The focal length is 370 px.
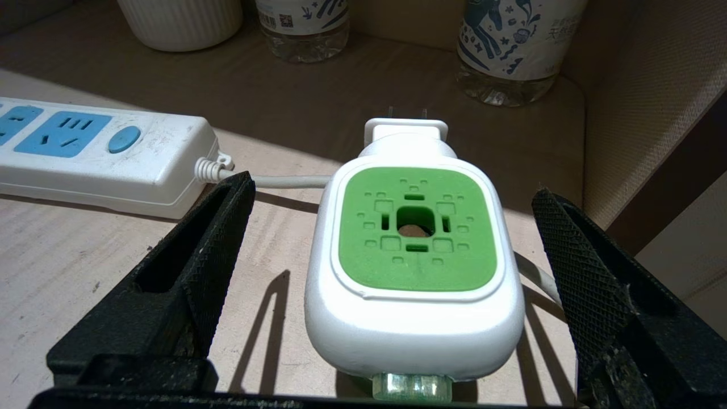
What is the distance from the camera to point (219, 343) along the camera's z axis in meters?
0.154

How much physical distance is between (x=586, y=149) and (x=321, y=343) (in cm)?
22.0

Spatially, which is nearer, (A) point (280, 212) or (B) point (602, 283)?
(B) point (602, 283)

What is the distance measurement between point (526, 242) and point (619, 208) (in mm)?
44

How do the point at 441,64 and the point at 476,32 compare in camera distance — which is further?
the point at 441,64

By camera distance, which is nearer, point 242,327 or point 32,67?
point 242,327

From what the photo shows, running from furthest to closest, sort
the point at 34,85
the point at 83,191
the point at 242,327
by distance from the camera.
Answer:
the point at 34,85, the point at 83,191, the point at 242,327

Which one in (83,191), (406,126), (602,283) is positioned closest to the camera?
(602,283)

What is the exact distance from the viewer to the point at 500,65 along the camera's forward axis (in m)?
0.230

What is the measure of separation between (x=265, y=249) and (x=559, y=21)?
206 mm

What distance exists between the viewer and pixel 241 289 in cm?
17.0

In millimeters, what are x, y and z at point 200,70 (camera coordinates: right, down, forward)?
(-131, -108, 293)

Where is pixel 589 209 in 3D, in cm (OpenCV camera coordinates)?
(11.9, 0.3, 18.9)

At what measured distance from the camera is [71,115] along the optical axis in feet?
0.679

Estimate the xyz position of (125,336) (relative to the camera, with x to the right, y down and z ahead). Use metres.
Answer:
(-0.040, 0.022, 0.061)

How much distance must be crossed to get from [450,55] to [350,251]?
271 millimetres

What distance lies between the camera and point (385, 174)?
9.9 centimetres

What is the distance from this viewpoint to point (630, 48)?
202mm

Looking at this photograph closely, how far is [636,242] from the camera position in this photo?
15.9 centimetres

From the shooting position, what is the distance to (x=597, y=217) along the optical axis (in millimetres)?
175

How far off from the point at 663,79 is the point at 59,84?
15.13 inches

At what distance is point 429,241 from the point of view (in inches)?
3.37

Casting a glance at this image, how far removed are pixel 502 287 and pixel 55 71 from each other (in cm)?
37.2
